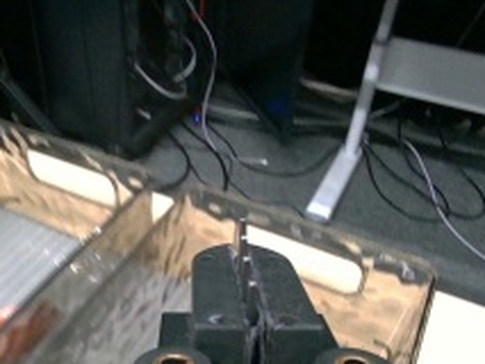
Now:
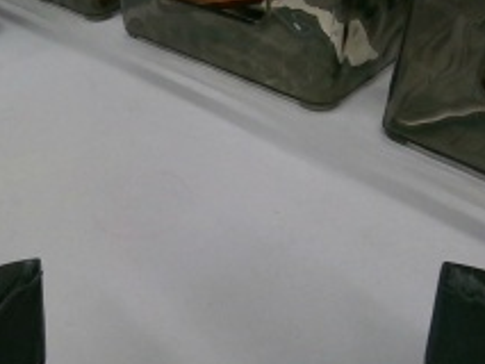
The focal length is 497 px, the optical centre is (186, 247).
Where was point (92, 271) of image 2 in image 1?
out of view
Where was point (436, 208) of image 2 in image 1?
out of view
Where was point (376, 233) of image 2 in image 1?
out of view
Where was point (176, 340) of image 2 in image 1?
out of view
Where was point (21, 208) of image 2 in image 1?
out of view
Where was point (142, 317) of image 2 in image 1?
out of view
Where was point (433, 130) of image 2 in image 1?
out of view
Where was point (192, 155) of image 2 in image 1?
out of view
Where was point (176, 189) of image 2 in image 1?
out of view
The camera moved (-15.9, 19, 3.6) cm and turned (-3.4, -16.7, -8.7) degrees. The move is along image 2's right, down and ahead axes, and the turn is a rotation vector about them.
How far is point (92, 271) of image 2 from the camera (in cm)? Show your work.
In image 1: out of view, so can't triangulate
Depth by eye ≈ 17.3 cm
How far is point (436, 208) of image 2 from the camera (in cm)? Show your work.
In image 1: out of view, so can't triangulate
Depth by eye ≈ 17.5 cm
